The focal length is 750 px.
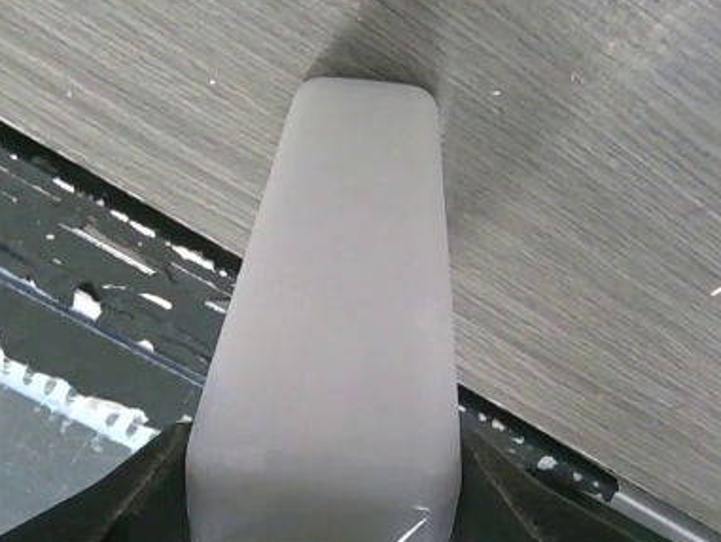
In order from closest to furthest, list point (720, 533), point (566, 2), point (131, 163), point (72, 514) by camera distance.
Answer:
point (72, 514)
point (566, 2)
point (131, 163)
point (720, 533)

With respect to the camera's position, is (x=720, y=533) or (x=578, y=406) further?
(x=720, y=533)

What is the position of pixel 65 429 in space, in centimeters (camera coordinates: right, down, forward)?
(-14.9, 7.9, 36.2)

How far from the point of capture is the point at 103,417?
35.3 cm

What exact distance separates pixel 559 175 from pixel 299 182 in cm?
11.2

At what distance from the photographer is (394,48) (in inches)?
9.46

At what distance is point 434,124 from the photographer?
0.223 meters

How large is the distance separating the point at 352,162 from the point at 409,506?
98mm

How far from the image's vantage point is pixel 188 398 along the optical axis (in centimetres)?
33.9

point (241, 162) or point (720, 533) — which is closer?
point (241, 162)

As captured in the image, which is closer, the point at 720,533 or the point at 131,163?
the point at 131,163

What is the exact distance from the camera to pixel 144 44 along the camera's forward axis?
0.250 m

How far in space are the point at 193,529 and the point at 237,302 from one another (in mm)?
46

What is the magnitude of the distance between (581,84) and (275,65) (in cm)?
9.7

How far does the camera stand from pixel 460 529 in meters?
0.130

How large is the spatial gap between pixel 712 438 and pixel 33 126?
0.978 feet

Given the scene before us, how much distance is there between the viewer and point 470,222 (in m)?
0.271

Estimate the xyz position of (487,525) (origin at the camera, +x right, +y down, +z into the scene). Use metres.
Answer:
(0.019, 0.038, 0.108)

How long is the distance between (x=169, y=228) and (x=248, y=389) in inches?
6.96

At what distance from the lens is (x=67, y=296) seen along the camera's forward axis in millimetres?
315

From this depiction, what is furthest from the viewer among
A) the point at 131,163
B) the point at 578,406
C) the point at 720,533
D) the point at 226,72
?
the point at 720,533

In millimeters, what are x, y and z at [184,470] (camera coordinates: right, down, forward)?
(-30, 34, 124)

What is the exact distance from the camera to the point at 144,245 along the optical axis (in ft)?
0.970
